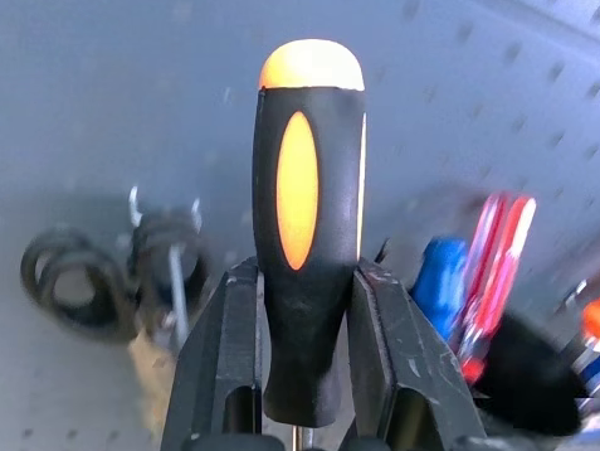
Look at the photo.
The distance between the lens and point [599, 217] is 0.28 m.
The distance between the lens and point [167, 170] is 0.19 m.
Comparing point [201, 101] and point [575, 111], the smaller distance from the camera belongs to point [201, 101].
